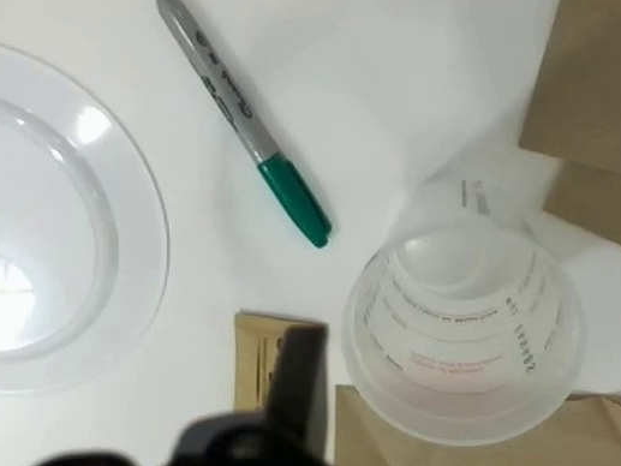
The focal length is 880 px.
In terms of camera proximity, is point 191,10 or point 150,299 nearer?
point 191,10

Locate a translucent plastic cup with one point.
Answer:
(463, 342)

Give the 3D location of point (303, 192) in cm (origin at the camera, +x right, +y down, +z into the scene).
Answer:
(-0.3, -1.9, 42.2)

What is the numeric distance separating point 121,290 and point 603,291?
0.798 feet

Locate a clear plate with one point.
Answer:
[138, 232]

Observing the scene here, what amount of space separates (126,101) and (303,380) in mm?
316

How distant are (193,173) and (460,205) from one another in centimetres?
13.0

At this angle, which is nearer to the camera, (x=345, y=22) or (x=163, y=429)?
(x=345, y=22)

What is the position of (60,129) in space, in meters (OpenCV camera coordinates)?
(-0.117, -0.049, 0.434)

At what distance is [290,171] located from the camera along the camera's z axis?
1.376 ft

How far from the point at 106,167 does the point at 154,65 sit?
0.056 metres

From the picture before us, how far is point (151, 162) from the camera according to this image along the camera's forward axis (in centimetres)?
43.6

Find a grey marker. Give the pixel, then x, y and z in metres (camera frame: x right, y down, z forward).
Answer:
[221, 88], at (-0.040, -0.066, 0.410)

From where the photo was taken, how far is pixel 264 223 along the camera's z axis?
0.439 meters

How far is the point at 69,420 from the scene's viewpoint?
0.493 m

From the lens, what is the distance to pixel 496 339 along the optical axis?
398 mm

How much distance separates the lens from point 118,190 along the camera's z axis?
0.441 meters

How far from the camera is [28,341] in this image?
47.7 centimetres

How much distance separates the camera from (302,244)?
43.9 cm

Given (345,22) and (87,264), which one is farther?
(87,264)
